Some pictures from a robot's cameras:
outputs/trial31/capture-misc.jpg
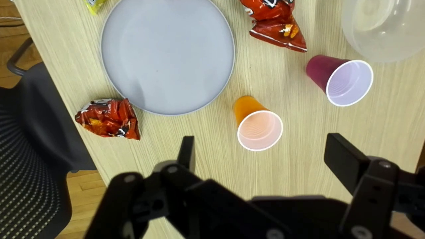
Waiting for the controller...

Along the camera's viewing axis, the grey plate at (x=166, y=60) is 50.6 cm out.
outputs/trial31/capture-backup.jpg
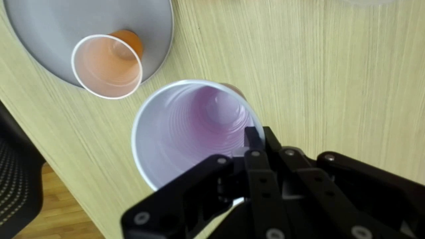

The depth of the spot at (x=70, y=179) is 58.8 cm.
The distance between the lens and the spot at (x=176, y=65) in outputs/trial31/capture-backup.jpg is 46.5 cm.
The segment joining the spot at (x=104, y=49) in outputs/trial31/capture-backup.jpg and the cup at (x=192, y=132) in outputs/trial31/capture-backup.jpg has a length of 26.0 cm.
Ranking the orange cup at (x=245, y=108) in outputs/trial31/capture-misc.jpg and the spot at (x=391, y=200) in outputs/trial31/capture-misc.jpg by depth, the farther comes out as the orange cup at (x=245, y=108) in outputs/trial31/capture-misc.jpg.
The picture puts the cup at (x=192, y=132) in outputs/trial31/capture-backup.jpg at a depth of 23.2 cm.
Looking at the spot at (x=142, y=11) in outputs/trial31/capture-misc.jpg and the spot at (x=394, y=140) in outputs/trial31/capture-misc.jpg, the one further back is the spot at (x=394, y=140) in outputs/trial31/capture-misc.jpg.
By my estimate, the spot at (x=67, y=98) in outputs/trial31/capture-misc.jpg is 52.8 cm from the camera.
